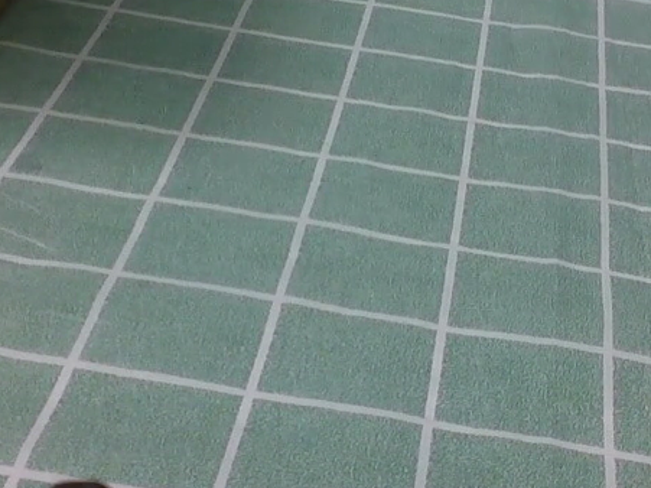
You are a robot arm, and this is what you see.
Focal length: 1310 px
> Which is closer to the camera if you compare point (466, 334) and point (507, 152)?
point (466, 334)
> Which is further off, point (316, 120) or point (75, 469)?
point (316, 120)
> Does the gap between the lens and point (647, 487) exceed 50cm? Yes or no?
no
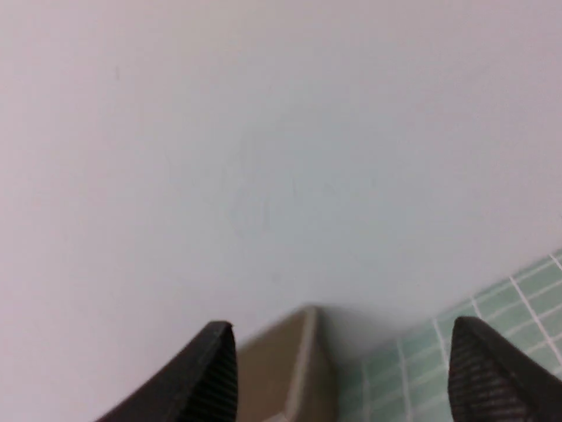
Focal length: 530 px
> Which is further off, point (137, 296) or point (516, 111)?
point (137, 296)
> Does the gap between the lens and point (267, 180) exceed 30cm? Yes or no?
yes
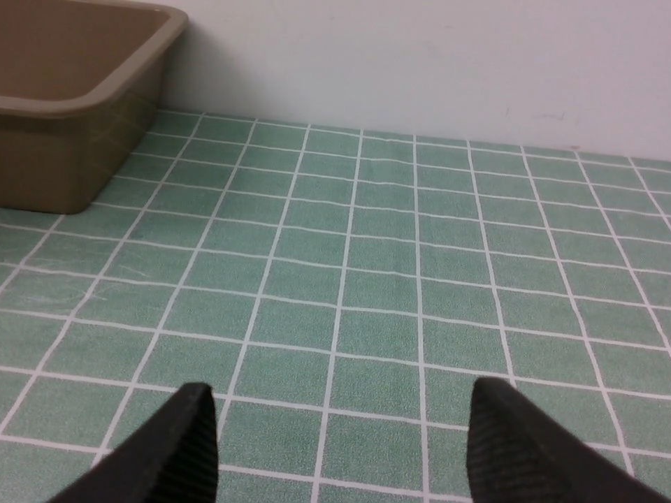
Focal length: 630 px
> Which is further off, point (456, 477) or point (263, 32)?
point (263, 32)
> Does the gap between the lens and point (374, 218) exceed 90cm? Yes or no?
no
